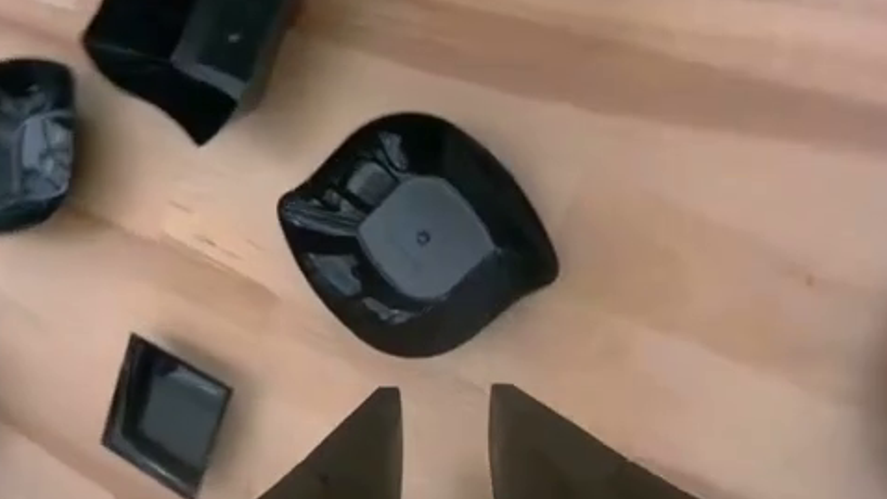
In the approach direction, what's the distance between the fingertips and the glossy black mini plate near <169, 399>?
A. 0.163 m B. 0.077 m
A
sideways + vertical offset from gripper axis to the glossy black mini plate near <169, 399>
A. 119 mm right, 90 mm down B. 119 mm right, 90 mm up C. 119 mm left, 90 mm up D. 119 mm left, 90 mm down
D
